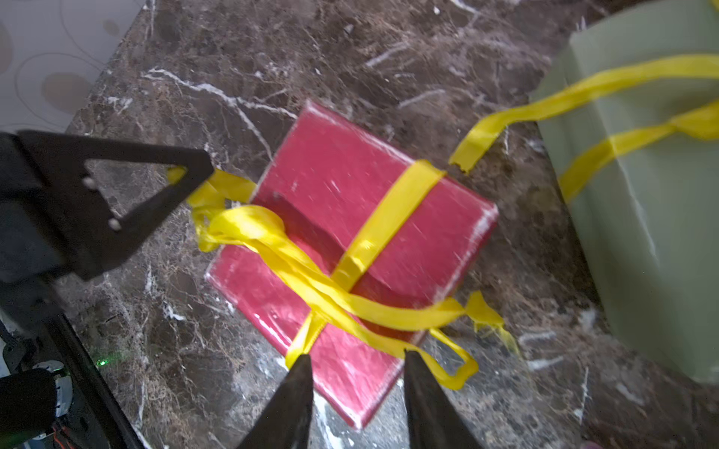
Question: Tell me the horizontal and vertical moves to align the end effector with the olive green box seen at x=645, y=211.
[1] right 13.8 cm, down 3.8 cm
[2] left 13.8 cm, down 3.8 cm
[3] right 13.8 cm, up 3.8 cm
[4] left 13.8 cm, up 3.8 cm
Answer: 3

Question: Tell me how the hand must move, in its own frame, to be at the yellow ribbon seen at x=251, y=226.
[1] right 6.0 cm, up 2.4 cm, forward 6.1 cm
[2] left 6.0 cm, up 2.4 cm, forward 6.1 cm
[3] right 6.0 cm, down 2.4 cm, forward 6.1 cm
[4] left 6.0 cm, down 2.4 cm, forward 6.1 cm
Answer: 2

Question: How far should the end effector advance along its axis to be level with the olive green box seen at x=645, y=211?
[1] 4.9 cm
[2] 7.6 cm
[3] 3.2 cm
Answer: 1

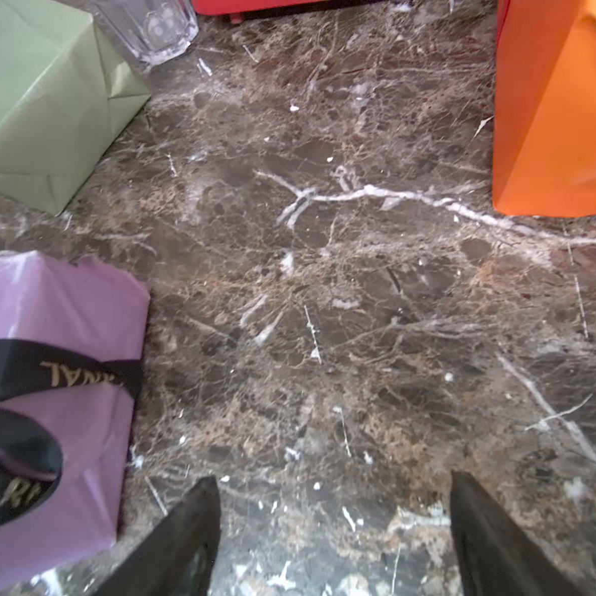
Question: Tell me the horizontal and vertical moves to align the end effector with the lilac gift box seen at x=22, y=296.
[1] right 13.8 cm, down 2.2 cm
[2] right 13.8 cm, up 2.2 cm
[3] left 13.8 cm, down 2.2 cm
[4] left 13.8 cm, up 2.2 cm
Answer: 4

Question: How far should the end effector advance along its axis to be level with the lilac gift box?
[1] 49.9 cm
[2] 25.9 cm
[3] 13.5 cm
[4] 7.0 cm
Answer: 4

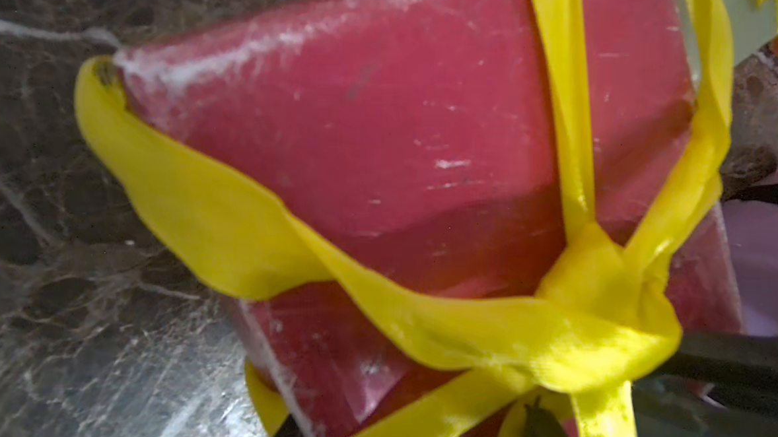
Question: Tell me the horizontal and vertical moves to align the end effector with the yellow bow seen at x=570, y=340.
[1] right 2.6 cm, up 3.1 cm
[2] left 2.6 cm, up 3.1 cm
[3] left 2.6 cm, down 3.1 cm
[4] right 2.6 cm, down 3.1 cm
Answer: 1

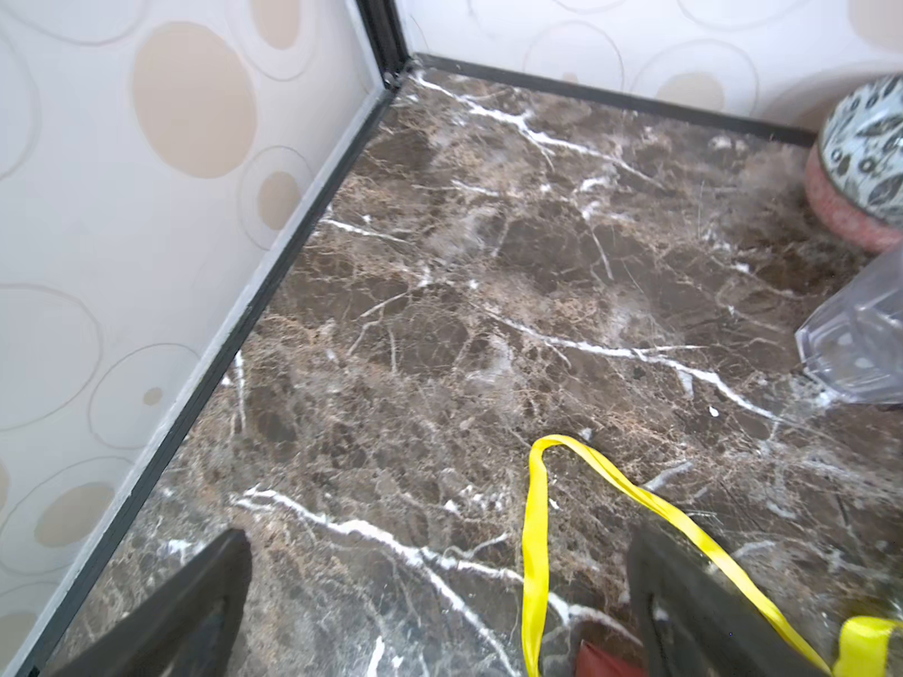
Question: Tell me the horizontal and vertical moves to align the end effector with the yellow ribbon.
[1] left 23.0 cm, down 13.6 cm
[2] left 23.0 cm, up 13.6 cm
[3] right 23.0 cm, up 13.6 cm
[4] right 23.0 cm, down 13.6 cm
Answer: 4

